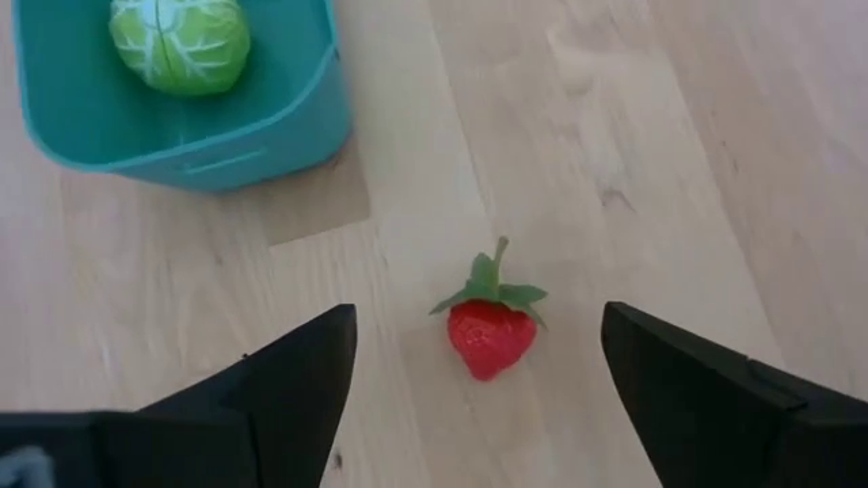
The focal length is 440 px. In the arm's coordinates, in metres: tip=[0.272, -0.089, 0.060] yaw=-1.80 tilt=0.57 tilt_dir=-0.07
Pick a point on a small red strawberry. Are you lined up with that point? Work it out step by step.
Small red strawberry: pixel (495, 319)
Spot straight below the gripper: (478, 322)
Gap right in the picture ≈ 0.005 m
Gap up in the picture ≈ 0.000 m
Picture right, in the arm's axes = (cos(yaw), sin(yaw)) = (cos(-1.80), sin(-1.80)) = (-0.227, -0.974)
Picture up, in the arm's axes = (-sin(yaw), cos(yaw)) = (0.974, -0.227)
Move = gap right · picture right + gap up · picture up = 0.005 · (-0.227, -0.974) + 0.000 · (0.974, -0.227) = (-0.001, -0.005) m
Target = tip + move = (0.272, -0.089) + (-0.001, -0.005) = (0.271, -0.094) m
Length of the move = √((-0.001)² + (-0.005)²) = 0.005 m
Lined up (within 0.02 m)? 0.005 < 0.02, so yes
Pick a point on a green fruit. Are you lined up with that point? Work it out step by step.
Green fruit: pixel (182, 38)
Spot straight below the gripper: (478, 322)
Gap right in the picture ≈ -0.108 m
Gap up in the picture ≈ 0.102 m
Picture right, in the arm's axes = (cos(yaw), sin(yaw)) = (cos(-1.80), sin(-1.80)) = (-0.227, -0.974)
Picture up, in the arm's axes = (-sin(yaw), cos(yaw)) = (0.974, -0.227)
Move = gap right · picture right + gap up · picture up = -0.108 · (-0.227, -0.974) + 0.102 · (0.974, -0.227) = (0.124, 0.082) m
Target = tip + move = (0.272, -0.089) + (0.124, 0.082) = (0.396, -0.007) m
Length of the move = √(0.124² + 0.082²) = 0.149 m
Lined up (within 0.02 m)? 0.149 ≥ 0.02, so no
